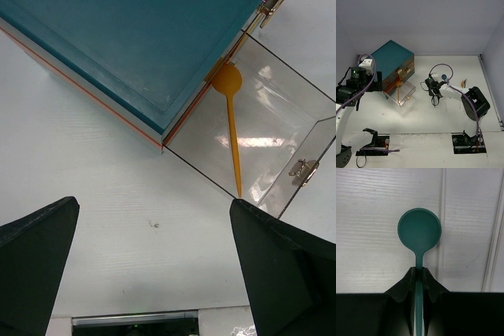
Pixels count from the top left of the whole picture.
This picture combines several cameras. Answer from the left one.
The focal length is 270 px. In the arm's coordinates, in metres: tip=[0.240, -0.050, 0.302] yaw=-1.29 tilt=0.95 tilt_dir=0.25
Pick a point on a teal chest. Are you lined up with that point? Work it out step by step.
Teal chest: at (131, 49)
Spot straight below the gripper: (153, 194)
Error right in the image ≈ -0.018 m
Error up in the image ≈ 0.115 m
Image right, in the arm's axes = (cos(yaw), sin(yaw)) = (cos(-1.29), sin(-1.29)) = (0.277, -0.961)
Image up, in the arm's axes = (-sin(yaw), cos(yaw)) = (0.961, 0.277)
Move = error right × image right + error up × image up = -0.018 × (0.277, -0.961) + 0.115 × (0.961, 0.277) = (0.106, 0.049) m
Target = tip + move = (0.240, -0.050) + (0.106, 0.049) = (0.346, -0.001) m
Distance to move = √(0.106² + 0.049²) = 0.117 m
Lined up (within 0.02 m)? 0.117 ≥ 0.02, so no
